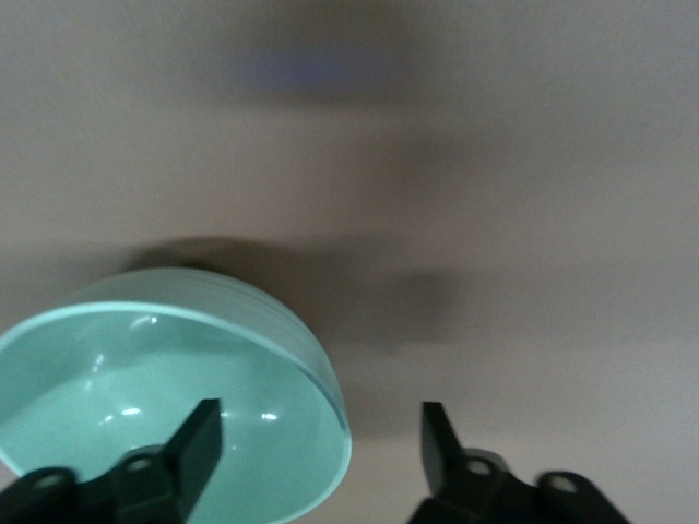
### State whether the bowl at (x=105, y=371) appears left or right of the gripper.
Should be left.

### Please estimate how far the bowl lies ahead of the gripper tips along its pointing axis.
Around 27mm to go.

